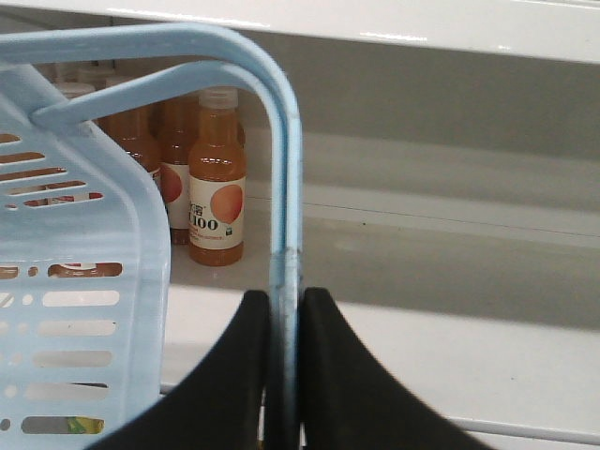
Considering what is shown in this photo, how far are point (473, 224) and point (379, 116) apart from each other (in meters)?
0.206

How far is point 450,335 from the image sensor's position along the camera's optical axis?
0.454 m

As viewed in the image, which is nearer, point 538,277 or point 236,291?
point 236,291

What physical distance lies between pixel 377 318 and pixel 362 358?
15.56 inches

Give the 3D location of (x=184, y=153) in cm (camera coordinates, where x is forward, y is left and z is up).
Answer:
(51.5, 11.7, 5.8)

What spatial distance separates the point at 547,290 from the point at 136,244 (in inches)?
19.32

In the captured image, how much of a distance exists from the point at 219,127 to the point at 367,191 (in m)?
0.251

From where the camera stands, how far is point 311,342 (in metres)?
0.097

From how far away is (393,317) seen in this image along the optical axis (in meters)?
0.469

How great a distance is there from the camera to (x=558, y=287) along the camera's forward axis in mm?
550

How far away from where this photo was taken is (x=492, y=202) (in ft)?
2.103

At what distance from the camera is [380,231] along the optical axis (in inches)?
25.03

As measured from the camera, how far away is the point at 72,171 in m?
0.213

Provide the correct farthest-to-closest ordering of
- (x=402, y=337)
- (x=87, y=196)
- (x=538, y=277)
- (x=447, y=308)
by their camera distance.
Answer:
(x=538, y=277), (x=447, y=308), (x=402, y=337), (x=87, y=196)

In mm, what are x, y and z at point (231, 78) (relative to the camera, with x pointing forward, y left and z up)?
(135, 17, 37)

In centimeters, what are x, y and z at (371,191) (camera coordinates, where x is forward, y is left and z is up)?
(64.4, -11.4, 2.0)

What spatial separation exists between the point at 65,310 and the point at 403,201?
1.599ft

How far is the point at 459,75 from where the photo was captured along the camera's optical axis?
57.7 cm

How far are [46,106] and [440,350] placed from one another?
38.4 centimetres

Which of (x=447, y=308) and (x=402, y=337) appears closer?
(x=402, y=337)

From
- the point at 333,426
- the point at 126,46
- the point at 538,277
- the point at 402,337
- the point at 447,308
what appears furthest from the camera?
the point at 538,277

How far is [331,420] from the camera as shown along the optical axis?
7.3 cm
